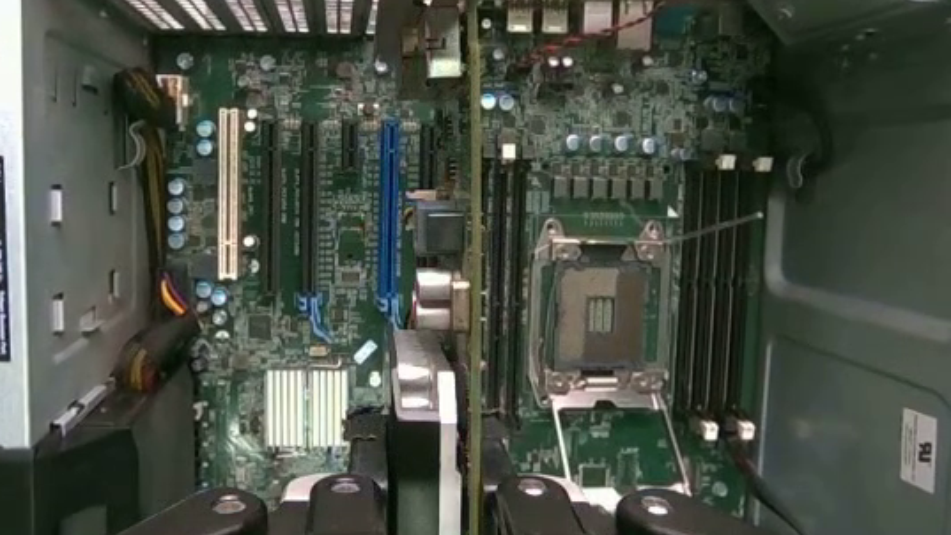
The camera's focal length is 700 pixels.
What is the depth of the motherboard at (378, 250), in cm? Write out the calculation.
Real span ≈ 31.6 cm
Edge pixels: (169, 246), (757, 259)
Span in the image = √((757 - 169)² + (259 - 246)²) = 588 px
Depth = focal length × real span / span in the image = 700 × 31.6 / 588 = 37.6 cm
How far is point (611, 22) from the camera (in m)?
0.344
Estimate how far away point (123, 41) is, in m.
0.311
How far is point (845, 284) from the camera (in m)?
0.325
